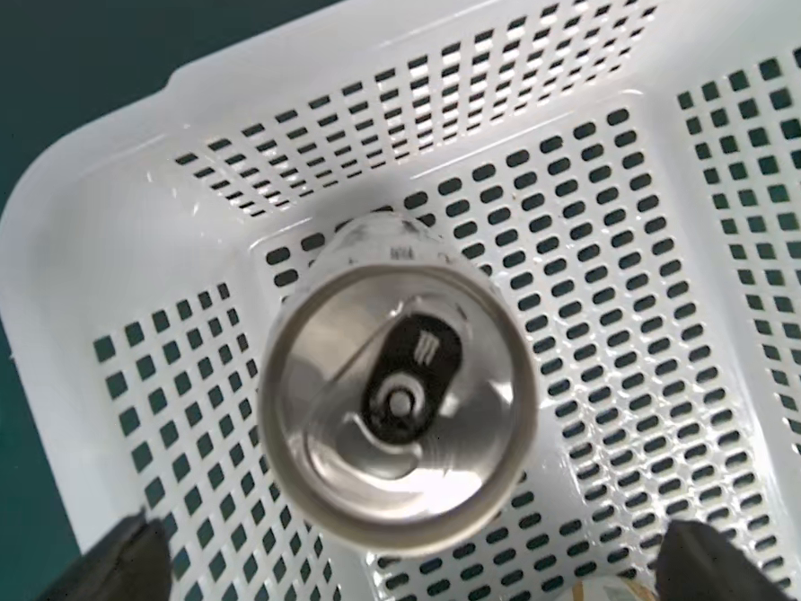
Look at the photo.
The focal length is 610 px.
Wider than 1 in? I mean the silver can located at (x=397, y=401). yes
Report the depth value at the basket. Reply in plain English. Looks like 10.0 in.
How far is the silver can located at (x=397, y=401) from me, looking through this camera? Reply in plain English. I'd say 4.6 in.
